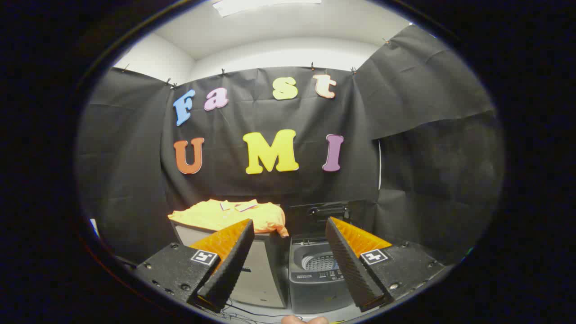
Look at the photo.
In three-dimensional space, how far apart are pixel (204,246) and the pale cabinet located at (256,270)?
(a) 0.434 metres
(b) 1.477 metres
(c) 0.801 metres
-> (a) 0.434 metres
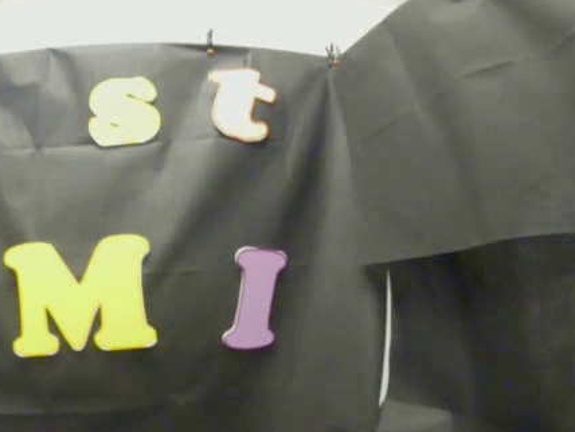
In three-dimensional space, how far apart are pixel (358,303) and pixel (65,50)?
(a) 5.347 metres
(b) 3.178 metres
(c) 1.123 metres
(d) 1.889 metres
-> (c) 1.123 metres
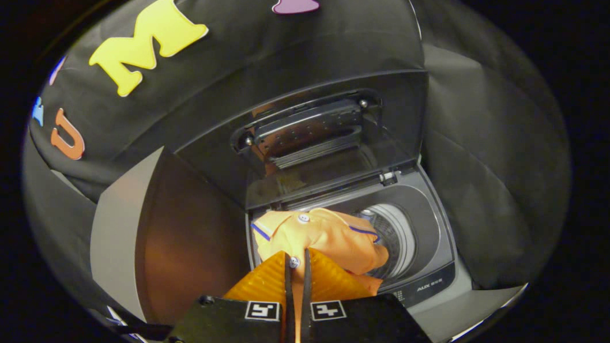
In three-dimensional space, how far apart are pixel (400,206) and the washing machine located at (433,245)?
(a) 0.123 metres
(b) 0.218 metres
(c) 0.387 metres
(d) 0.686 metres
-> (a) 0.123 metres
